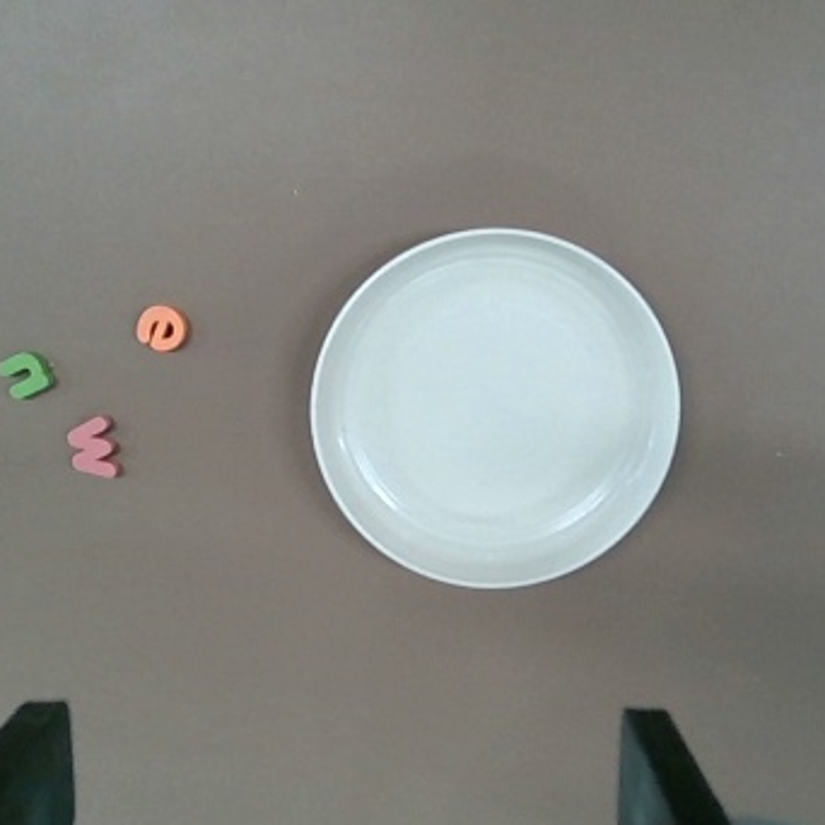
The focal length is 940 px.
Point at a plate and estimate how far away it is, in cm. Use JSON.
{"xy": [493, 411], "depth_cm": 52.3}
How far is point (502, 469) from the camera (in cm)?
52.9
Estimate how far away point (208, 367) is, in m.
0.53
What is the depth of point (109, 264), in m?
0.52
